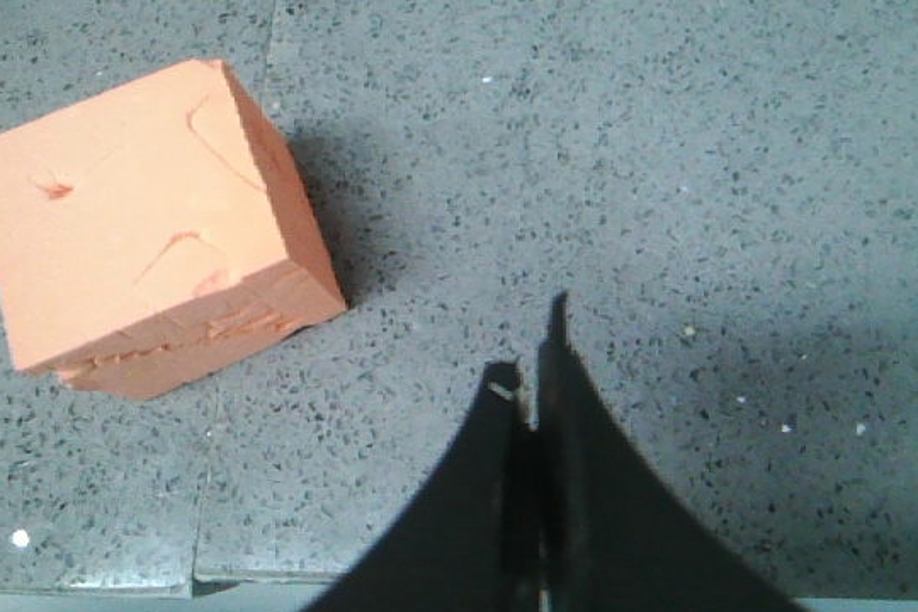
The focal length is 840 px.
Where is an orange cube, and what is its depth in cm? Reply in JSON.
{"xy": [153, 238], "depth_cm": 19.5}
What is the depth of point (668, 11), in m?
0.279
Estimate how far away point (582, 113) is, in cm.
26.7
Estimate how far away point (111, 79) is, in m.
0.278
